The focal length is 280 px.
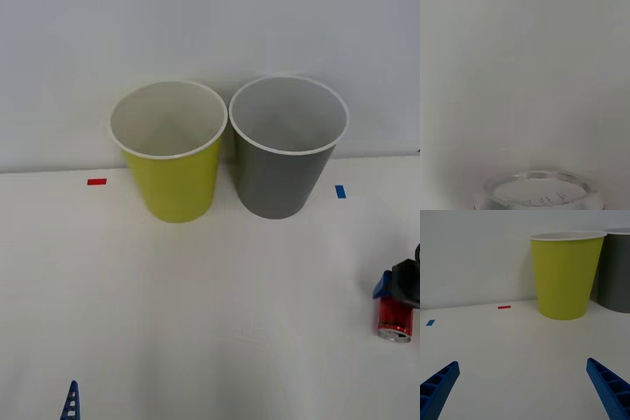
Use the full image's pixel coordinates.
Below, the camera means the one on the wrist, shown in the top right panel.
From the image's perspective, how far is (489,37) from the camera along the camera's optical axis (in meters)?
0.14

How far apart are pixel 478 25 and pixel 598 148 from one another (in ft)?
0.27

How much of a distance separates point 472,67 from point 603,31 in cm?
6.2

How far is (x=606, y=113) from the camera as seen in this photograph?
5.05 inches

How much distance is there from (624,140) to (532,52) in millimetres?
59

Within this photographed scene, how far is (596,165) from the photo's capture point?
130 mm

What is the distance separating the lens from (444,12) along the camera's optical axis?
14.2 centimetres

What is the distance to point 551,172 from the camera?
133mm

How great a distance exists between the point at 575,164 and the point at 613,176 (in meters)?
0.02

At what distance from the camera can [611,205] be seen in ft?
0.42

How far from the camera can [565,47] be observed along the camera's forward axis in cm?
13.1

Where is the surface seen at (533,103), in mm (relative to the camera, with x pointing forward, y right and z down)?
(135, 4, 0)

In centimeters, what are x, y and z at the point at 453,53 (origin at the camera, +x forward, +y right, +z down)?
(14.2, -3.4, -2.4)

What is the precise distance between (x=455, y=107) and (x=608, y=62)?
76 mm

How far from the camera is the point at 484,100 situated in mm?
140

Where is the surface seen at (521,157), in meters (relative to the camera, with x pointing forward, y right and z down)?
(0.137, -0.002, 0.026)

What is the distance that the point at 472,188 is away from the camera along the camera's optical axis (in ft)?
0.47

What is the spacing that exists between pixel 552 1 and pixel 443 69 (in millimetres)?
61
